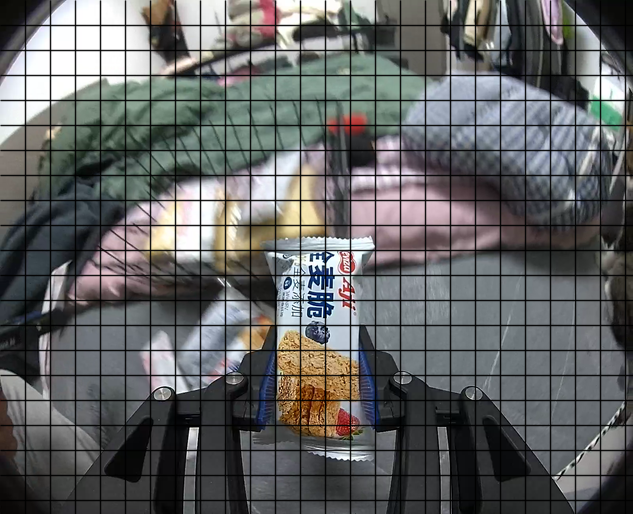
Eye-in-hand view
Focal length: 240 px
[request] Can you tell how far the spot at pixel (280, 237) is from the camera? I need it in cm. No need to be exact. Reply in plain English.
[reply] That's 23 cm.
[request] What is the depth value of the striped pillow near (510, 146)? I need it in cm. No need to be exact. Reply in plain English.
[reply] Estimated at 22 cm.
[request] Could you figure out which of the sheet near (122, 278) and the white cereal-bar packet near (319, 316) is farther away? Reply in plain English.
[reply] the sheet
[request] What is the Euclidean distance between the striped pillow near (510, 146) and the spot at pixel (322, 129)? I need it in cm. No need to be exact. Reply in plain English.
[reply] About 32 cm apart.
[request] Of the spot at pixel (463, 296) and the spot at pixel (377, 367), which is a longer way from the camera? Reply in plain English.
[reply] The spot at pixel (463, 296) is more distant.
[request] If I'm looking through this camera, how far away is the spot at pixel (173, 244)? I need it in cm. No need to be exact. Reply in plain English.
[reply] Close to 26 cm.
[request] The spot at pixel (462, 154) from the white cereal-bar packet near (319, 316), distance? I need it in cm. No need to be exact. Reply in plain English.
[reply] That's roughly 31 cm.
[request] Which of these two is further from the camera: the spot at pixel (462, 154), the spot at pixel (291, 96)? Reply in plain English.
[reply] Looks like the spot at pixel (291, 96).
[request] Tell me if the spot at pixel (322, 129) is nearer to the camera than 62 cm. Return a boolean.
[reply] True
